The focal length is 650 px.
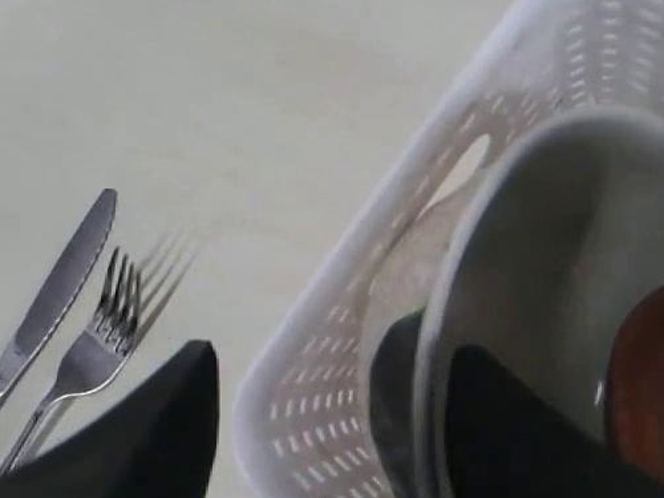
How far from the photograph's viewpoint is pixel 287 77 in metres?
0.265

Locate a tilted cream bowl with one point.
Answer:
[582, 239]

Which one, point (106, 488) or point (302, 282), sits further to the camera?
point (302, 282)

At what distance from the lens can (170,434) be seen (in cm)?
8.8

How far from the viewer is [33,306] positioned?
292 mm

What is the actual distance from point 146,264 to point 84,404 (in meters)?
0.064

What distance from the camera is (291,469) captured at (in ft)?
0.788

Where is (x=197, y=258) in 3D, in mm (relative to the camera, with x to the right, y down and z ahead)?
(-55, 4, 267)

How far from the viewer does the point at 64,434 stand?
278 mm

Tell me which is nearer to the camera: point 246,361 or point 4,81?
point 246,361

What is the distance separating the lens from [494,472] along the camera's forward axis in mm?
94

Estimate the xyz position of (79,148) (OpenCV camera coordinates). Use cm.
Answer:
(-11.6, -4.6, 29.6)

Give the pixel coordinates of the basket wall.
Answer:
[331, 465]

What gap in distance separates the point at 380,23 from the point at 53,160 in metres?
0.162

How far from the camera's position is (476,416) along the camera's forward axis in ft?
0.335

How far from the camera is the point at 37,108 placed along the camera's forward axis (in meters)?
0.309

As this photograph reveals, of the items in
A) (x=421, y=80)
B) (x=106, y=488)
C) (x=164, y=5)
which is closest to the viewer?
(x=106, y=488)

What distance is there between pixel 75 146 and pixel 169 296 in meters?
0.088

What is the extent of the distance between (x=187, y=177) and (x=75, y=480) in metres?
0.213
